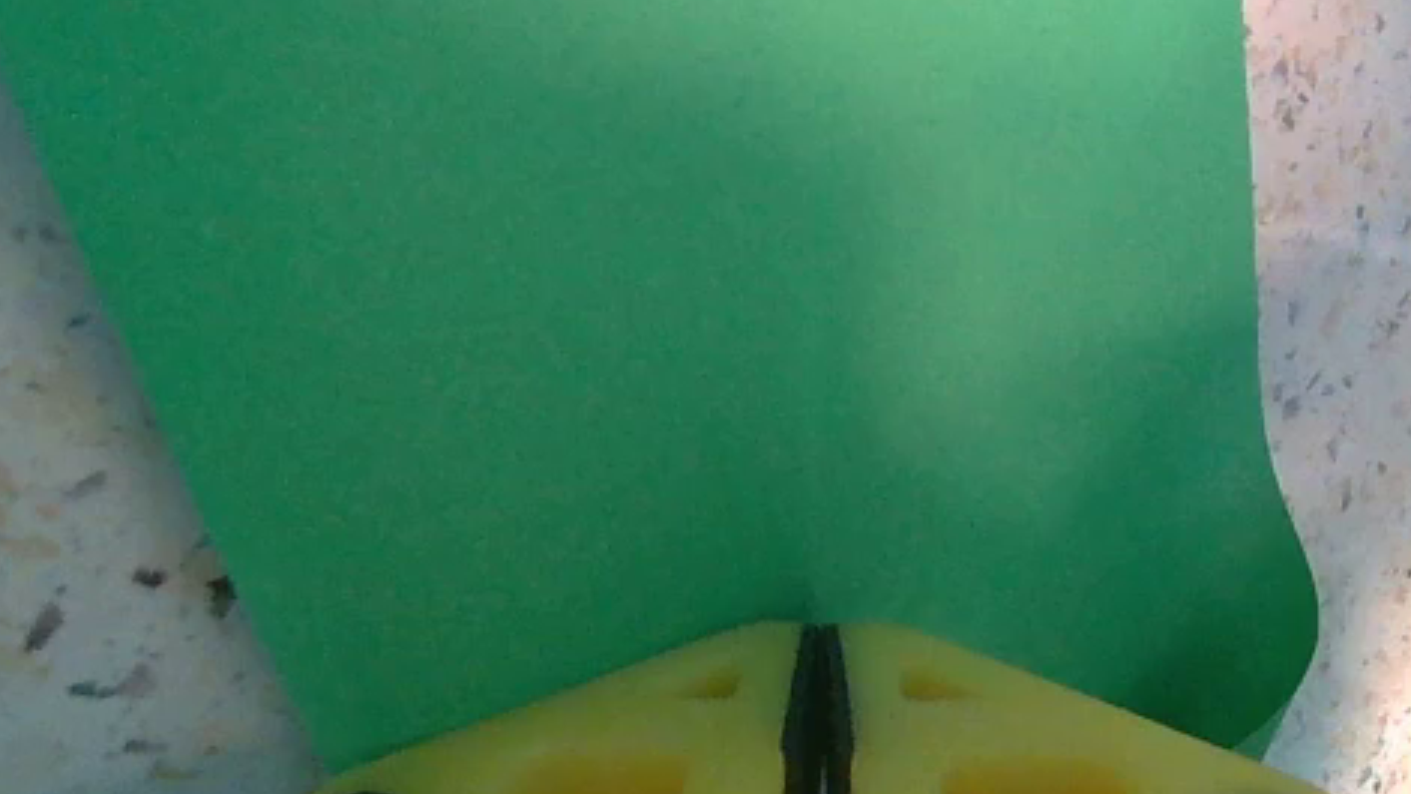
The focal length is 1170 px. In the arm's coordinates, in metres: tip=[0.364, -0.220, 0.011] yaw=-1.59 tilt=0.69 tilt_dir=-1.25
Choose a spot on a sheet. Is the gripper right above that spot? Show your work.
Sheet: at (684, 133)
Where the gripper would land: (812, 673)
Gap right in the picture ≈ -0.010 m
Gap up in the picture ≈ 0.045 m
Picture right, in the arm's axes = (cos(yaw), sin(yaw)) = (cos(-1.59), sin(-1.59)) = (-0.019, -1.000)
Picture up, in the arm's axes = (-sin(yaw), cos(yaw)) = (1.000, -0.019)
Move = gap right * picture right + gap up * picture up = -0.010 * (-0.019, -1.000) + 0.045 * (1.000, -0.019) = (0.045, 0.009) m
Target = tip + move = (0.364, -0.220) + (0.045, 0.009) = (0.409, -0.211) m
Distance to move = sqrt(0.045^2 + 0.009^2) = 0.046 m
Lined up (within 0.02 m)? 0.046 >= 0.02, so no
